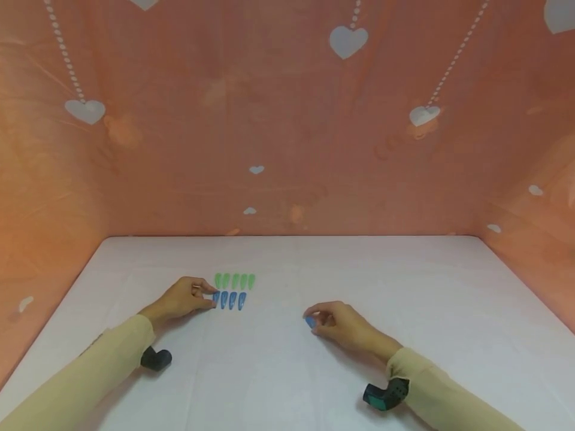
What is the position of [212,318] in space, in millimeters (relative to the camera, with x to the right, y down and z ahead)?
(-145, 221, 539)

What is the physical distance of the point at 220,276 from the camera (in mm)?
622

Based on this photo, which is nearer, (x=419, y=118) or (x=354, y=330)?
(x=354, y=330)

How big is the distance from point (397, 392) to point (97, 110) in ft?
2.182

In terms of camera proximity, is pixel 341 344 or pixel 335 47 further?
pixel 341 344

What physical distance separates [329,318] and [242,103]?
46.2 centimetres

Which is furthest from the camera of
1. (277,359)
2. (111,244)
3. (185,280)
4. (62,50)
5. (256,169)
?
(111,244)

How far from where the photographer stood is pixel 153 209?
642 millimetres

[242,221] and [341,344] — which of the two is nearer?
[341,344]

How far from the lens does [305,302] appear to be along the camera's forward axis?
0.597 m

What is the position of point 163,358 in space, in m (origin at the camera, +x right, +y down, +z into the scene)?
(-0.197, 0.255, 0.439)

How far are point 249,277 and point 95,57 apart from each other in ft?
1.689

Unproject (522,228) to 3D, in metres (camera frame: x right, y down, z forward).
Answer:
(0.531, 0.032, 0.686)

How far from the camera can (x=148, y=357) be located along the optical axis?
421 mm

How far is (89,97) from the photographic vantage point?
17.00 inches

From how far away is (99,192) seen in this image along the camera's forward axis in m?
0.562

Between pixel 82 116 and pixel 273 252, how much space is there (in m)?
0.487

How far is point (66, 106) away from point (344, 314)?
597 mm

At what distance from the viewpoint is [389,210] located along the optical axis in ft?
2.465

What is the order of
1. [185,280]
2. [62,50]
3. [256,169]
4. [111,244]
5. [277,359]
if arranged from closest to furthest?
[62,50], [277,359], [185,280], [256,169], [111,244]

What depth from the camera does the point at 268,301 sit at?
0.589 meters

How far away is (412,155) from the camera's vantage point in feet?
2.153

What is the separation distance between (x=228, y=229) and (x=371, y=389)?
1.569 ft
